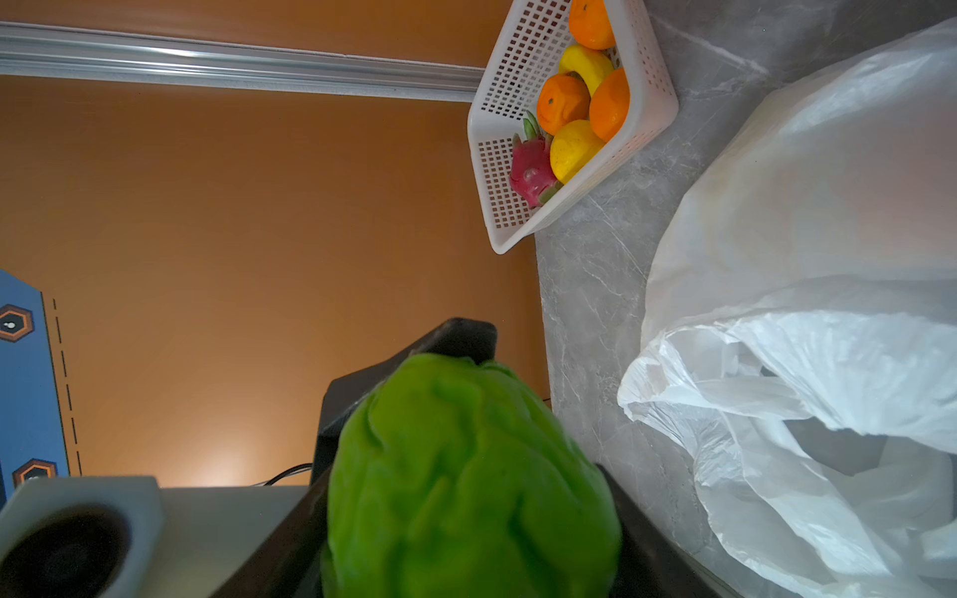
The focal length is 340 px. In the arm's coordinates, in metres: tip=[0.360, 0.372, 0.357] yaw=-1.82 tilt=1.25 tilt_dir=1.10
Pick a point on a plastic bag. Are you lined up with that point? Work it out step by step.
Plastic bag: pixel (803, 362)
Spot straight below the gripper: (796, 384)
Gap right in the picture ≈ 0.001 m
Gap up in the picture ≈ 0.009 m
Picture right, in the arm's axes = (cos(yaw), sin(yaw)) = (cos(-1.82), sin(-1.82)) = (-0.247, -0.969)
Picture up, in the arm's axes = (-sin(yaw), cos(yaw)) = (0.969, -0.247)
Move = gap right × picture right + gap up × picture up = 0.001 × (-0.247, -0.969) + 0.009 × (0.969, -0.247) = (0.008, -0.003) m
New position = tip + move = (0.360, 0.372) + (0.008, -0.003) = (0.368, 0.369) m
Distance to move = √(0.008² + (-0.003)²) = 0.009 m
Lined up (within 0.02 m)? 0.009 < 0.02, so yes
